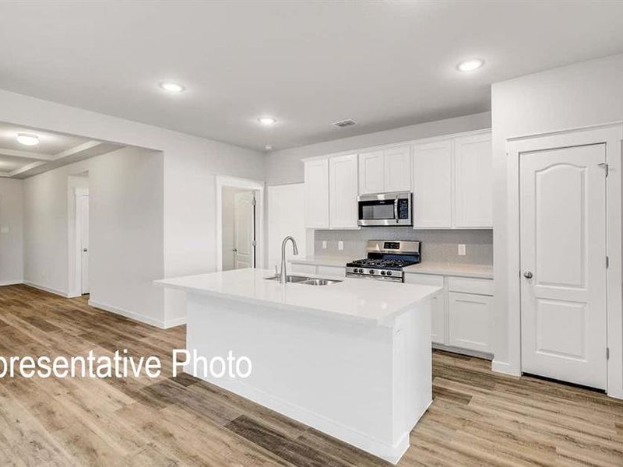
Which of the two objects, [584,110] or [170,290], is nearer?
[584,110]

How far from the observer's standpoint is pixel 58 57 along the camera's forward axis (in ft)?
9.27

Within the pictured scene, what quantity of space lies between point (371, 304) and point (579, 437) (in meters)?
1.59

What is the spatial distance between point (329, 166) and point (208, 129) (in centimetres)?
169

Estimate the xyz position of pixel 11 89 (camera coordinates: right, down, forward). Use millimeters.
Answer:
(-2766, -1335, 3428)

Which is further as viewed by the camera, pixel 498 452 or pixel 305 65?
pixel 305 65

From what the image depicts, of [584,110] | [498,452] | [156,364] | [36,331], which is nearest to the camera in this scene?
[498,452]

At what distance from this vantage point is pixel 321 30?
7.87 ft

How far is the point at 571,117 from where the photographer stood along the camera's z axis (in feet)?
9.14

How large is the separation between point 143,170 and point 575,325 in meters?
5.34

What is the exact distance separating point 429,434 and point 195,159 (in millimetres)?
4480

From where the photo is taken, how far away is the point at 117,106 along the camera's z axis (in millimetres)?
3895

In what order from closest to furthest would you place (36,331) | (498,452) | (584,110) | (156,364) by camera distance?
1. (498,452)
2. (584,110)
3. (156,364)
4. (36,331)

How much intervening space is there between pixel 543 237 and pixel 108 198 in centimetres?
598

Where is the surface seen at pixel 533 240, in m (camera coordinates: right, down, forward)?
(1.91, 0.06, 2.97)

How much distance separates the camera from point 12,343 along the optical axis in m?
4.29

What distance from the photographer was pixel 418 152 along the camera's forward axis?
4.05 meters

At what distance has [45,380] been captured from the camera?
3.22 metres

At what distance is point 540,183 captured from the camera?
2919 mm

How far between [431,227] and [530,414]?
2.06 m

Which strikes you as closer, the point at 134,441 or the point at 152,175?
the point at 134,441

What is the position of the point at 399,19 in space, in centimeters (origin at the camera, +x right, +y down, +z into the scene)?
(56, -137, 224)

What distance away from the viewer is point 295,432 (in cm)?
232
